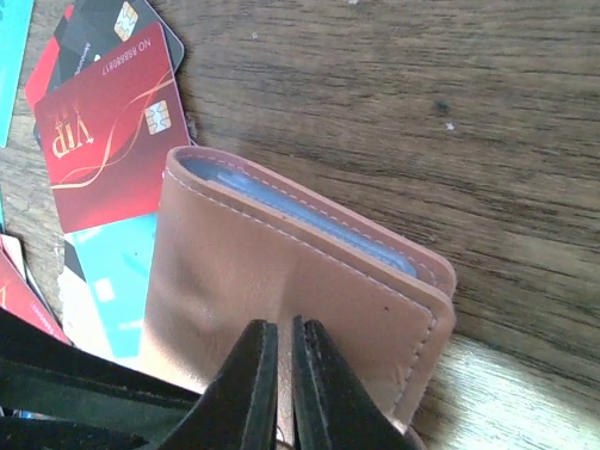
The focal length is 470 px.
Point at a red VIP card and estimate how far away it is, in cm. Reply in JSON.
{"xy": [110, 125], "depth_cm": 15.7}
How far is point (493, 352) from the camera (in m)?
0.093
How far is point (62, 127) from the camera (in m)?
0.177
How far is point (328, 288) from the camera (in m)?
0.091
